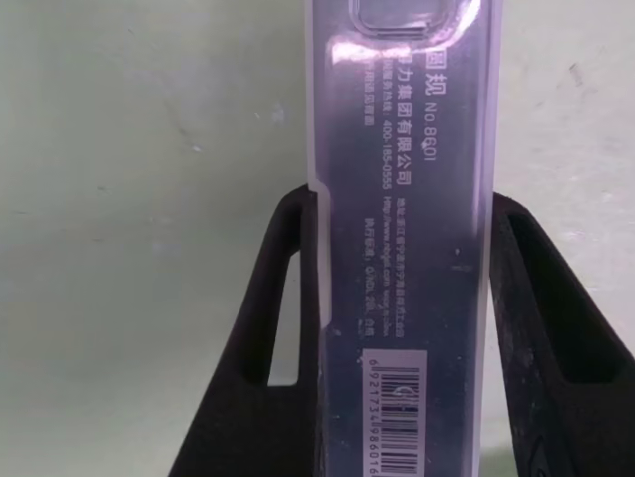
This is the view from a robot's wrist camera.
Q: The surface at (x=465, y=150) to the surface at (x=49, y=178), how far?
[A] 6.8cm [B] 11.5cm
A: B
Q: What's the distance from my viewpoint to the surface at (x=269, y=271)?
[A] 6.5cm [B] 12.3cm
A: B
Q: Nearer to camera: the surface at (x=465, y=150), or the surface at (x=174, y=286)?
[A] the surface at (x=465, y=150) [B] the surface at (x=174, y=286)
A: A
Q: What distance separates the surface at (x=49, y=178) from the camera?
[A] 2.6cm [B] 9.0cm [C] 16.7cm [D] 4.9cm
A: C
